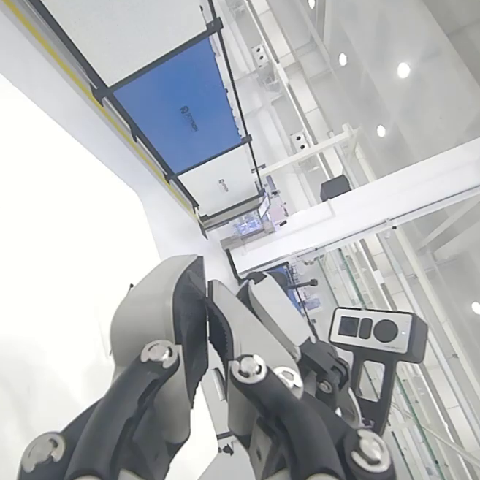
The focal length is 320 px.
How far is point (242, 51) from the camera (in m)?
4.68
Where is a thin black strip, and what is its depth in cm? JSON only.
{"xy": [215, 25], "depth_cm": 170.6}
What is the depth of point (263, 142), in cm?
463.3
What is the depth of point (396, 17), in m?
3.58
